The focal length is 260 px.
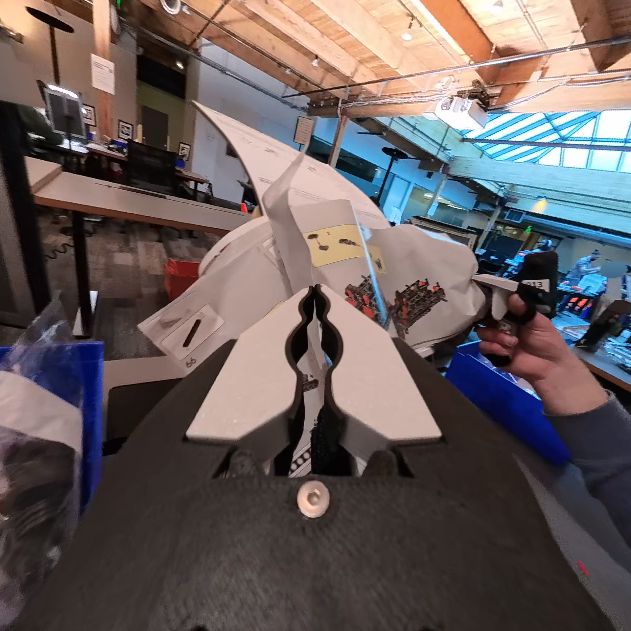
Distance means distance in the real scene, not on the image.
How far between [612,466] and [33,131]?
13.307 feet

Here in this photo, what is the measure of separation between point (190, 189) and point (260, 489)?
5.190 m

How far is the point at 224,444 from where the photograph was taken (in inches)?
2.45

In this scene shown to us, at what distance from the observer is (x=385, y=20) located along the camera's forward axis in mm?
3816

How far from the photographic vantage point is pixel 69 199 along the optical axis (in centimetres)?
113.2

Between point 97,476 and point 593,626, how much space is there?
0.277 metres

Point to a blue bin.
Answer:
[85,375]

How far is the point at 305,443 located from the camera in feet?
0.780

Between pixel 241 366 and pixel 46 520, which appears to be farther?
pixel 46 520

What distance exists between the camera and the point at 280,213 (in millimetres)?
164

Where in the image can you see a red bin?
(181, 276)

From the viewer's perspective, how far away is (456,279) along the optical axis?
0.382 metres

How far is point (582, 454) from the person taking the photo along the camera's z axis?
0.367m

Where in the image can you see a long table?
(136, 204)

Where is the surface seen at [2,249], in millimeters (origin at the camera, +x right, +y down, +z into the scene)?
(-407, -86, 345)

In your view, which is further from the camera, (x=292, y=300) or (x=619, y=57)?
(x=619, y=57)

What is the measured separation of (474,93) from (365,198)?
490.5cm

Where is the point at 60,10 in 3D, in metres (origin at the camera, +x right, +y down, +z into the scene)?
(-4.382, -5.246, 4.546)

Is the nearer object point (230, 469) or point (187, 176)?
point (230, 469)

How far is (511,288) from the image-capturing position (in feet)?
1.237

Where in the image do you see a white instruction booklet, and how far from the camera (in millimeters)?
(341, 245), 293 millimeters
